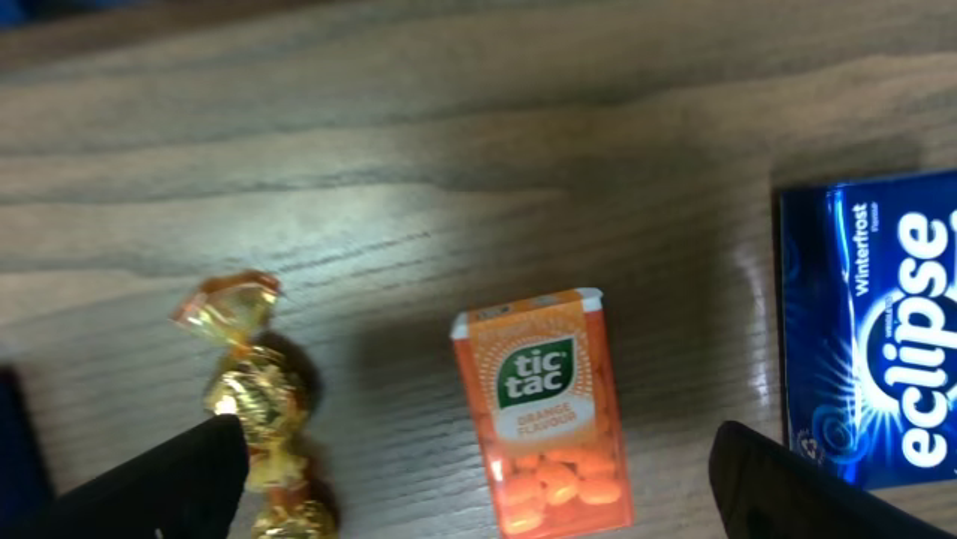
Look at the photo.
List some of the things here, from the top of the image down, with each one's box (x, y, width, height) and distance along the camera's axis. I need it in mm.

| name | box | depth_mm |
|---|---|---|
| blue eclipse gum pack | [779, 172, 178, 316] | 112 |
| gold wrapped candy | [172, 270, 164, 269] | 124 |
| orange tic tac box | [452, 289, 182, 250] | 121 |

